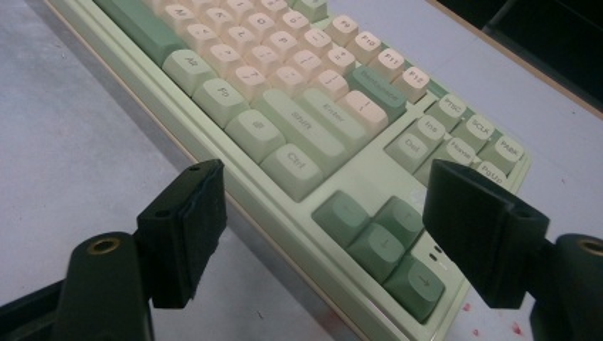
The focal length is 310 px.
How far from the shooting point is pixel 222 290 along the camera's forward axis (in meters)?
0.119

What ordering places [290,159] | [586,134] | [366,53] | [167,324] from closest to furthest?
[167,324] → [290,159] → [366,53] → [586,134]

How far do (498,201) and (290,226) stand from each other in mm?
73

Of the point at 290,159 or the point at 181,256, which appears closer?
the point at 181,256

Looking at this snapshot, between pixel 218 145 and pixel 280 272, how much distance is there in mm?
60

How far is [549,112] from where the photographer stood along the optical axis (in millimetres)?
306

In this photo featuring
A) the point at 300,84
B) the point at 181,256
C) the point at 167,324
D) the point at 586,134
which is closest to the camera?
the point at 181,256

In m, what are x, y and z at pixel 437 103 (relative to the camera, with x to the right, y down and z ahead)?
(0.079, -0.039, 0.178)

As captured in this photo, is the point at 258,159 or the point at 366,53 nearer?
the point at 258,159

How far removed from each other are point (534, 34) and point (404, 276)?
1.633m

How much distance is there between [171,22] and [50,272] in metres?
0.127

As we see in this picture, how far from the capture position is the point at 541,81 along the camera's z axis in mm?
344

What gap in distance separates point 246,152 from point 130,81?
0.071 metres

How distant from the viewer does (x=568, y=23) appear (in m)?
1.210

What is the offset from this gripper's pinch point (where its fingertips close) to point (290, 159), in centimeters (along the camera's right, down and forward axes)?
(-1.3, -1.1, 1.7)

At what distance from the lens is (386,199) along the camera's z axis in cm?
13.9

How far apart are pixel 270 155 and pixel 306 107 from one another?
0.121 ft

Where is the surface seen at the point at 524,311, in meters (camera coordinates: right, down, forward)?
(0.114, 0.072, 0.156)

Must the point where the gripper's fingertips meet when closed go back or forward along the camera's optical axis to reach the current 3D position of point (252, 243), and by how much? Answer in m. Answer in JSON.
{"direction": "forward", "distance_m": 0.021}

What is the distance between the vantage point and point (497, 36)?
4.530ft

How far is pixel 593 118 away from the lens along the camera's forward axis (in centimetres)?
33.1

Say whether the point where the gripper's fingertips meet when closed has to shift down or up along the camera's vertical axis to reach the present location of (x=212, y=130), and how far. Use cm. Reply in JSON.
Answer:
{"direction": "up", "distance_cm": 2.4}

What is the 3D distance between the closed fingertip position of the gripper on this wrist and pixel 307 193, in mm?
19

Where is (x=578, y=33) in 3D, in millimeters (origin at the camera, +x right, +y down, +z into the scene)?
(1086, -537, 1206)

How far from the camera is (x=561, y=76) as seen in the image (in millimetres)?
1300

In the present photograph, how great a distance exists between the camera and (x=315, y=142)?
0.138 meters

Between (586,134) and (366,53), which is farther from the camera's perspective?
(586,134)
